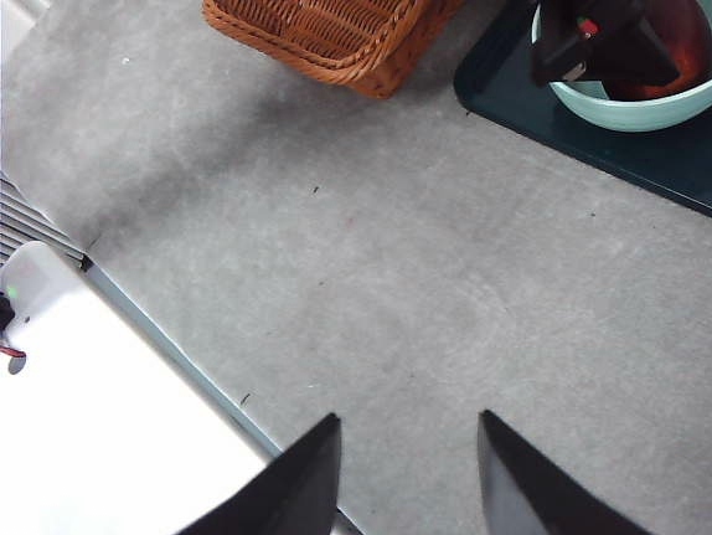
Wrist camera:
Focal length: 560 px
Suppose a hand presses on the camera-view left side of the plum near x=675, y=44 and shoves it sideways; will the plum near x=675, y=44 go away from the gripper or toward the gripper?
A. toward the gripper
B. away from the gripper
B. away from the gripper
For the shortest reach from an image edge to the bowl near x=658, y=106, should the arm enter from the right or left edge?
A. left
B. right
B. right
